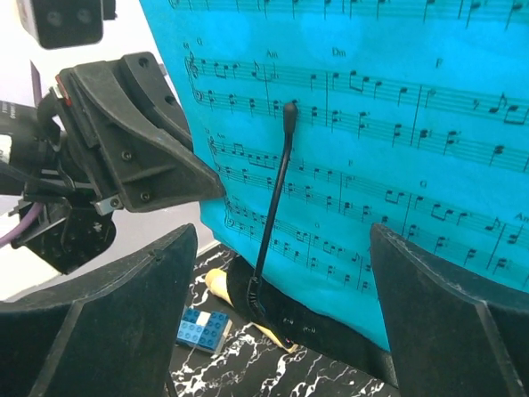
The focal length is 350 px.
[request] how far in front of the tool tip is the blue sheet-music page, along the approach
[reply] Roughly 0.9 centimeters.
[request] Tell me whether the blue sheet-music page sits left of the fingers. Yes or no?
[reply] No.
